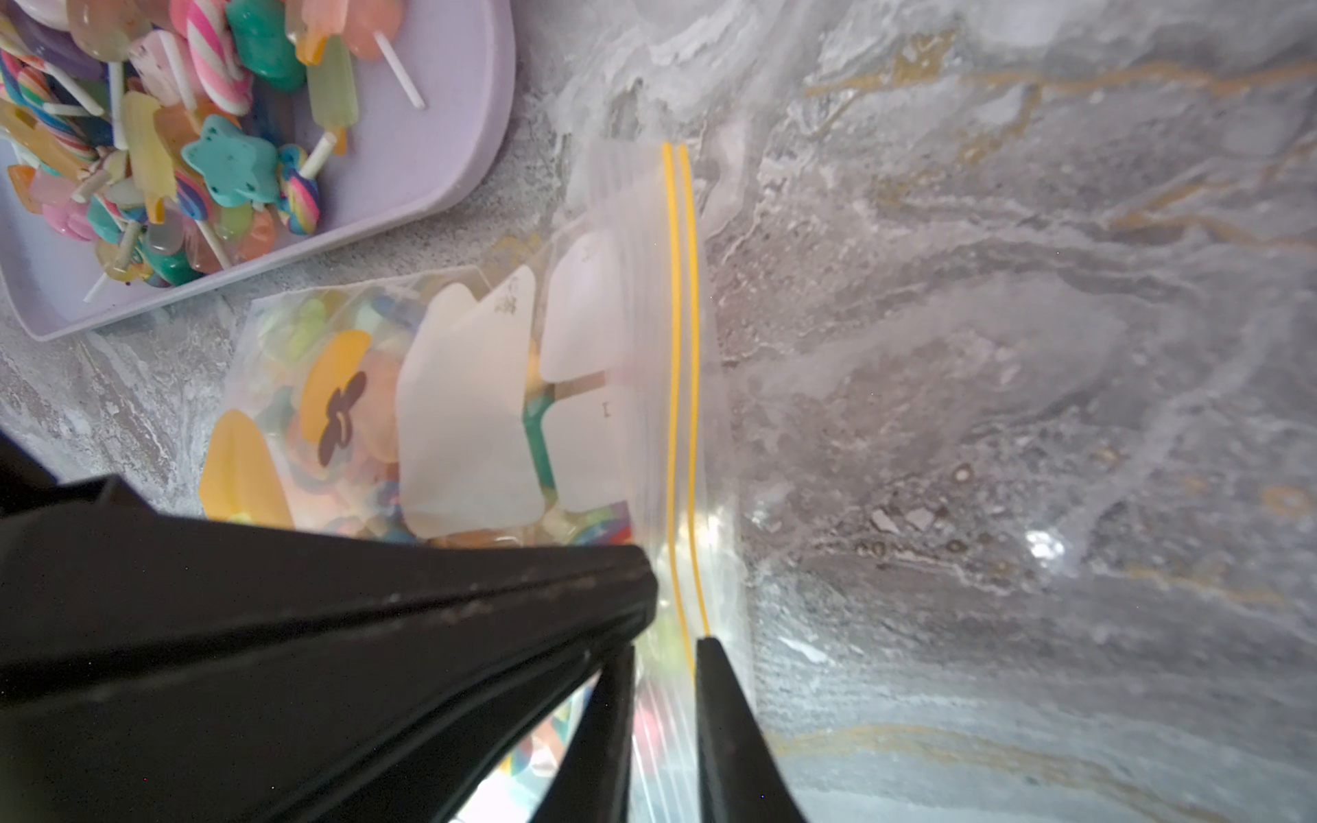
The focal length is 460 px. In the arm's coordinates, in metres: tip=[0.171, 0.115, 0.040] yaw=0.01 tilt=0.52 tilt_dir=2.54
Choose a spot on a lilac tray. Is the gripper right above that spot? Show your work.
Lilac tray: at (418, 161)
Going straight down, the gripper lands at: (685, 629)
Offset right in the picture ≈ -0.092 m
Offset up in the picture ≈ 0.107 m
Picture right, in the arm's axes = (cos(yaw), sin(yaw)) = (cos(0.01), sin(0.01)) = (1.000, 0.010)
Picture up, in the arm's axes = (-sin(yaw), cos(yaw)) = (-0.010, 1.000)
Move = offset right * picture right + offset up * picture up = -0.092 * (1.000, 0.010) + 0.107 * (-0.010, 1.000) = (-0.093, 0.106) m
New position = tip + move = (0.171, 0.115) + (-0.093, 0.106) = (0.078, 0.221) m
Distance to move = sqrt((-0.093)^2 + 0.106^2) = 0.141 m
Lined up (within 0.02 m)? 0.141 >= 0.02, so no
